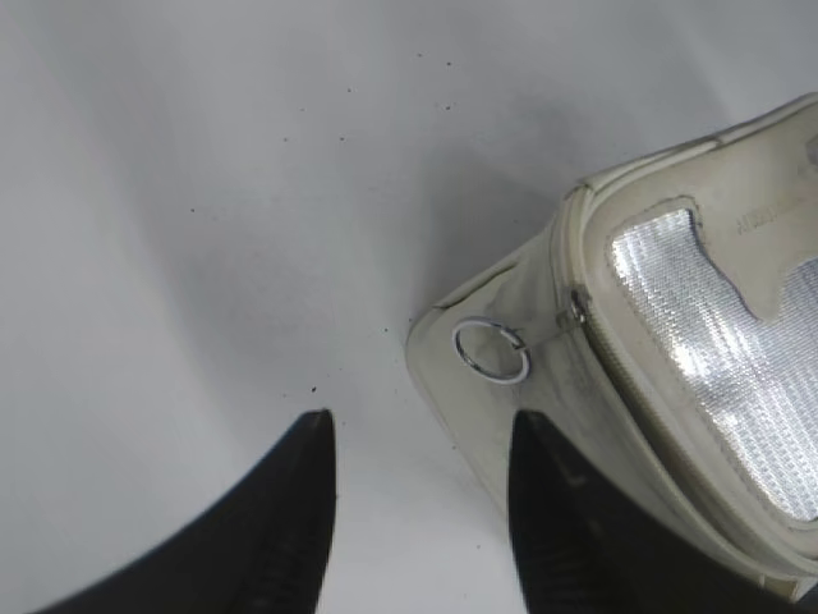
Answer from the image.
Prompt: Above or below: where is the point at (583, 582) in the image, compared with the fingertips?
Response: below

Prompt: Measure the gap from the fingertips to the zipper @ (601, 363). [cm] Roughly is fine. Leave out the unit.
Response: 9

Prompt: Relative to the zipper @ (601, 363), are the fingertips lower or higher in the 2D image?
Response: lower

